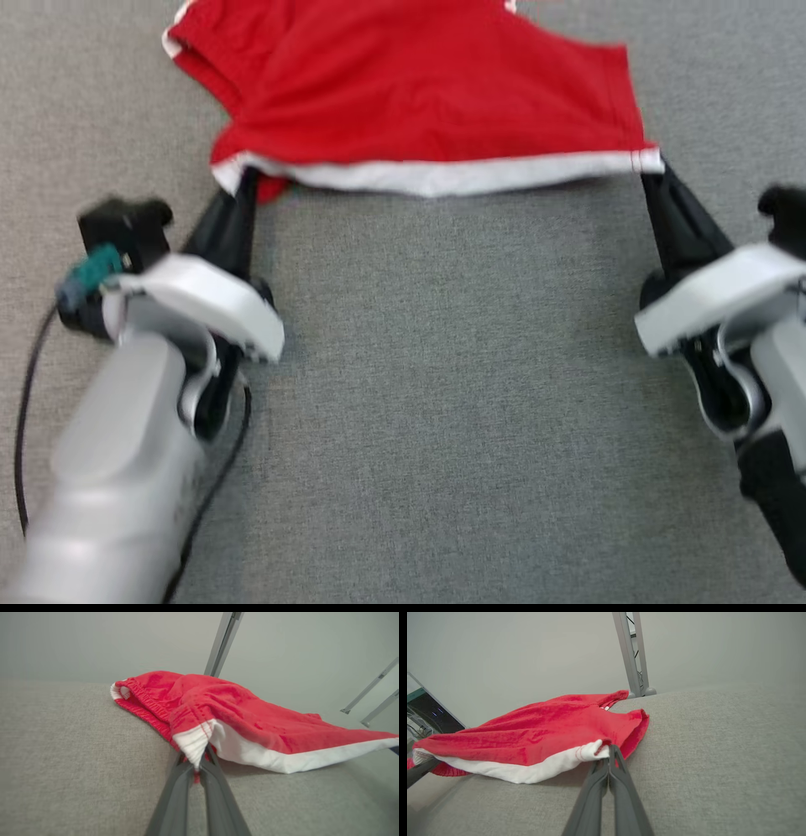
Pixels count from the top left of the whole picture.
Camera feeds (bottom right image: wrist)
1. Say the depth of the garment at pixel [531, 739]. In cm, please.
20.7 cm.
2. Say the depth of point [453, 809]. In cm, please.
18.7 cm.
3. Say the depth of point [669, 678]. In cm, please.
50.8 cm.
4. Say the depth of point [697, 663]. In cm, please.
46.0 cm.
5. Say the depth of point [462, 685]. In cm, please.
68.2 cm.
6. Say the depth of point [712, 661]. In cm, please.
44.6 cm.
